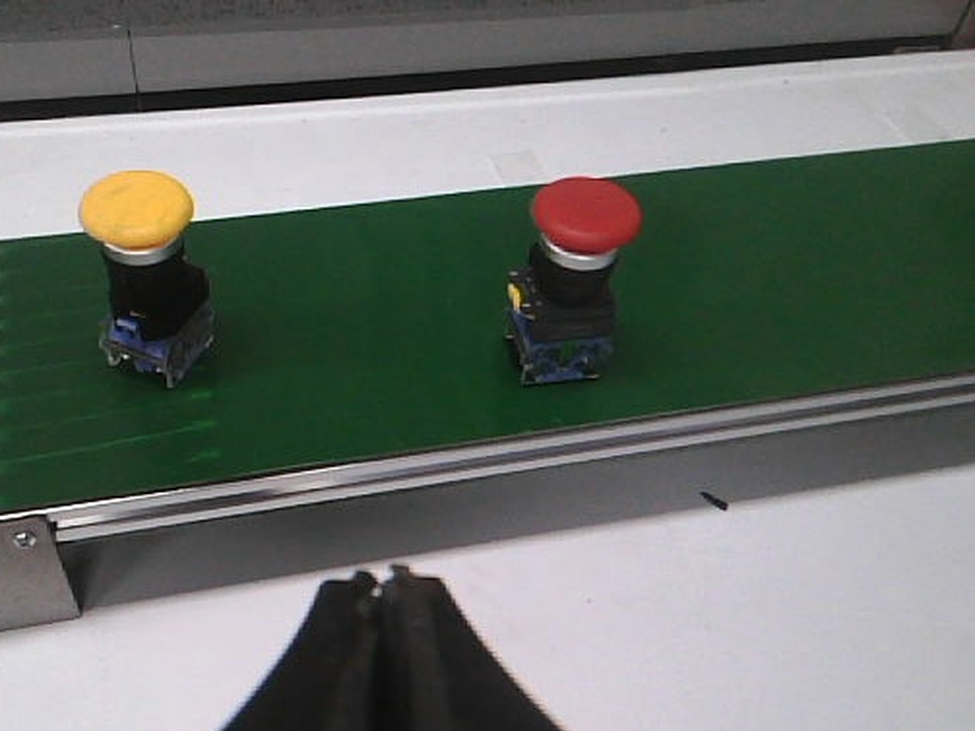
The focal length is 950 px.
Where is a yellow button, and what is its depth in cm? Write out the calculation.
Position in the image: (134, 208)
Edges: (80, 210), (192, 210)
Apparent span = 192 - 80 = 112 px
Real span ≈ 3.6 cm
Distance = focal length · real span / apparent span = 950 · 3.6 / 112 = 30.5 cm
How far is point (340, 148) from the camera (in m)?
0.591
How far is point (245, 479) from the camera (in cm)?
34.3
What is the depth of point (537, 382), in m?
0.377
